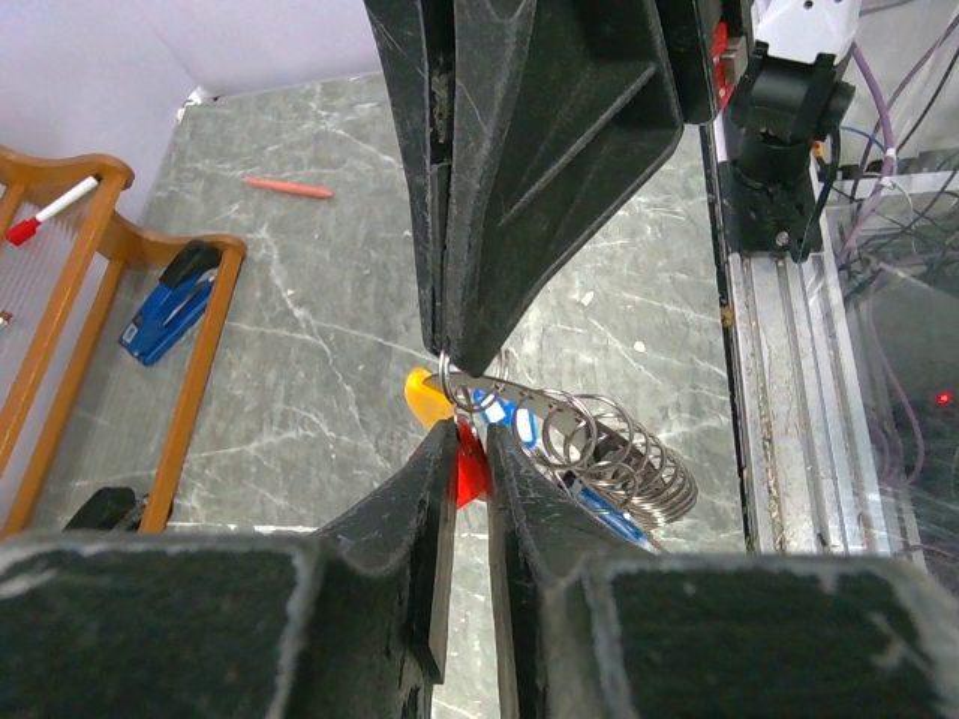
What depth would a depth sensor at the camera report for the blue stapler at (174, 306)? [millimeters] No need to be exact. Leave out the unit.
651
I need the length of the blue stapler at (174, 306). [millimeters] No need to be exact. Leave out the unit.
149
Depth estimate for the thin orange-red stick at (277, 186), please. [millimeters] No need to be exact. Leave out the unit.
733
